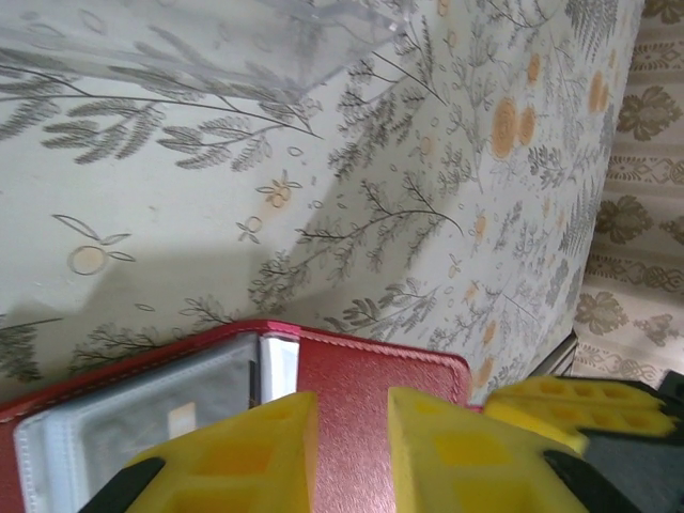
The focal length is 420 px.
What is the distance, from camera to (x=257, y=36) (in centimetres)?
12.8

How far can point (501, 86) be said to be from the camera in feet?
0.858

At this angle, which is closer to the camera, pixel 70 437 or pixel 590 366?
pixel 70 437

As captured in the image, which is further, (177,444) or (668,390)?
(668,390)

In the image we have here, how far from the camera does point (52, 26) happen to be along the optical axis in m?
0.091

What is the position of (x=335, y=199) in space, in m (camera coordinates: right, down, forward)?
(-0.004, -0.024, 0.172)

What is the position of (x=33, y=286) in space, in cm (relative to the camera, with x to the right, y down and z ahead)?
(-7.6, 0.7, 10.0)

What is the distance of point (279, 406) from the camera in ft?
0.269

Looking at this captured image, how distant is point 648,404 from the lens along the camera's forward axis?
0.160m

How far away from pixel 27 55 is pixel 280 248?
9.0 centimetres

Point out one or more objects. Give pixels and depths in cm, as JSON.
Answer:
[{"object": "holder", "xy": [364, 395], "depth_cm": 13.5}]

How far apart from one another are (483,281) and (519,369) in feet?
0.601

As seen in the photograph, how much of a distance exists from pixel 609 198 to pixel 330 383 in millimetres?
598

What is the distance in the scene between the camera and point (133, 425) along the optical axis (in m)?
0.112

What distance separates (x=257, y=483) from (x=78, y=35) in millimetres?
103

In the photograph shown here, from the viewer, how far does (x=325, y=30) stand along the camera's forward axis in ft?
0.484

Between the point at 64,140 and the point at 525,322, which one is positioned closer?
the point at 64,140

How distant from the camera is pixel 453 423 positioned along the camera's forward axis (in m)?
0.072
